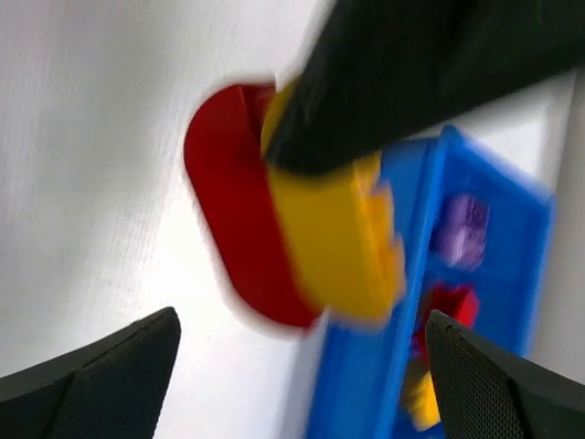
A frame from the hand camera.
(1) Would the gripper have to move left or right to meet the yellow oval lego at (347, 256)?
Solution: The yellow oval lego at (347, 256)? right.
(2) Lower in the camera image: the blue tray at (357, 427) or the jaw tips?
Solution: The blue tray at (357, 427) is lower in the camera image.
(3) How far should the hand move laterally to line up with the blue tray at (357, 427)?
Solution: 3.5 centimeters right, approximately.
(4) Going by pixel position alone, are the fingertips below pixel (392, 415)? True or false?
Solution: False.
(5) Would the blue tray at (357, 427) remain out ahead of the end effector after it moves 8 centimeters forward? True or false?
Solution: false
